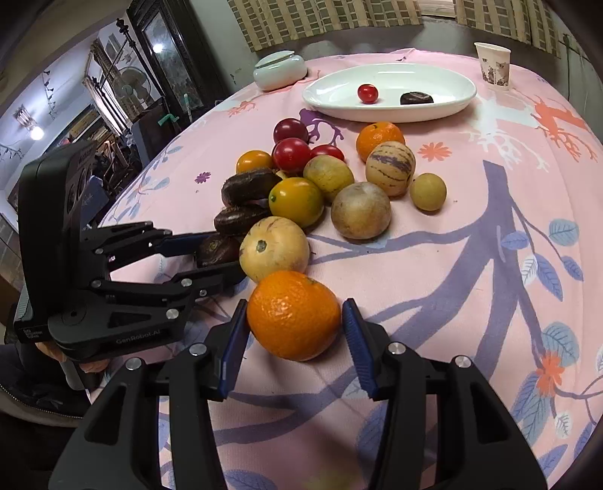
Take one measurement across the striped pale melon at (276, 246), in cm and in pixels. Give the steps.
Physical size ≈ 4.4 cm
Endpoints: (239, 255), (307, 240)
Apparent size = √((307 - 239)² + (255 - 240)²) = 70 px
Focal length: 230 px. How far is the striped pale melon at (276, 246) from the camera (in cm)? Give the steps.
Distance from the camera = focal length × physical size / apparent size = 230 × 4.4 / 70 = 14.5 cm
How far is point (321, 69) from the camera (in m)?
0.445
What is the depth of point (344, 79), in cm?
32.7
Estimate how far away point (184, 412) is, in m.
0.045
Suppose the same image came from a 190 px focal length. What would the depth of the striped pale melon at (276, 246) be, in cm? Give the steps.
Distance from the camera = focal length × physical size / apparent size = 190 × 4.4 / 70 = 11.9 cm
